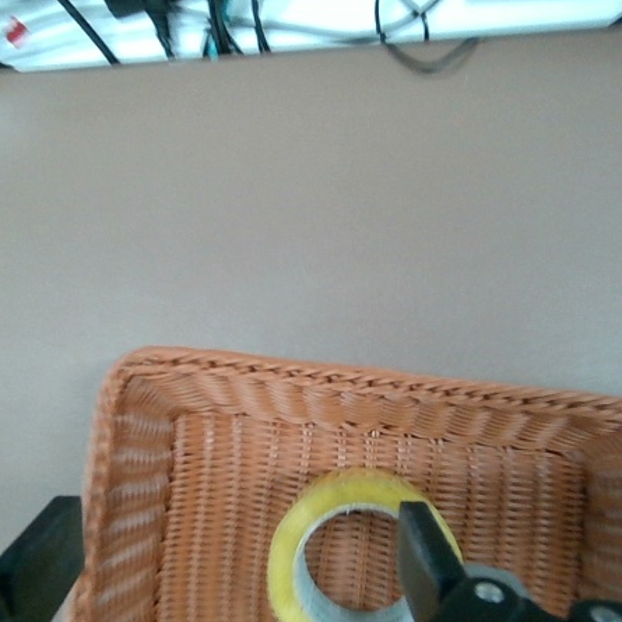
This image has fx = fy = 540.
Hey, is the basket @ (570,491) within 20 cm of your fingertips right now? no
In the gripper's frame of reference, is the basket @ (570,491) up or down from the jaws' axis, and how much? down: 6.1 cm
